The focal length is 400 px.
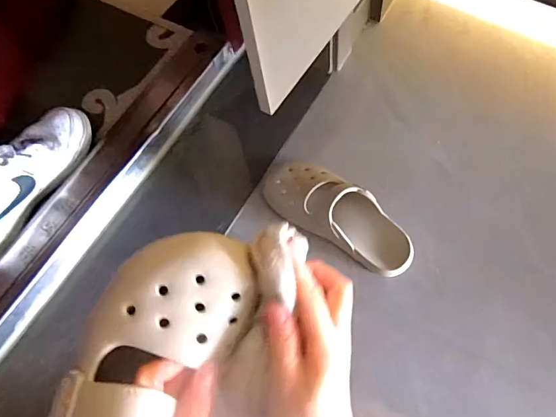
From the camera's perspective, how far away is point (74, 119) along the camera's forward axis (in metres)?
0.703

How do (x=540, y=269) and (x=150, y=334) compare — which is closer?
(x=150, y=334)

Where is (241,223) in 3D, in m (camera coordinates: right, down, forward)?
(-0.054, 0.026, 0.664)

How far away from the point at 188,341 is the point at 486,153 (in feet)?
2.037

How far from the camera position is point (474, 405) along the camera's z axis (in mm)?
519

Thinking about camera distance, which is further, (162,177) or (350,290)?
(162,177)

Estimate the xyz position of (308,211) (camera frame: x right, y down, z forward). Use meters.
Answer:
(0.049, 0.005, 0.595)

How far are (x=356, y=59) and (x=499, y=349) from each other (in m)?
0.585

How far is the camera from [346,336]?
29.9 cm

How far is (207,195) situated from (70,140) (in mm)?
224

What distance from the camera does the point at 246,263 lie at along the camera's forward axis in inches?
11.44

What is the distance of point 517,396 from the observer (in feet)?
1.690

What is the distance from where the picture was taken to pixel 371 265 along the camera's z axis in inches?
22.84

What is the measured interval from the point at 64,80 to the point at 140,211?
318 millimetres

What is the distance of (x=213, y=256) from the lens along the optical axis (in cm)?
28.9

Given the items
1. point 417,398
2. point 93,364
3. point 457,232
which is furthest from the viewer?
point 457,232

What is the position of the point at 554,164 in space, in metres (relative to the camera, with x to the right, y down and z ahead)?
(0.512, -0.081, 0.667)

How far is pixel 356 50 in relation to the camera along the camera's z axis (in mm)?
786

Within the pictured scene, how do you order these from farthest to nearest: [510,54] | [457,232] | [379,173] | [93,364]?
[510,54]
[379,173]
[457,232]
[93,364]

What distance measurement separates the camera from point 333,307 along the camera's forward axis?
30.4 cm

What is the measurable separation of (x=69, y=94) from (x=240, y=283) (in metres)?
0.713

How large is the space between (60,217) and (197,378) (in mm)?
492

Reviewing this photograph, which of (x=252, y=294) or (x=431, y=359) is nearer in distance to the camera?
(x=252, y=294)
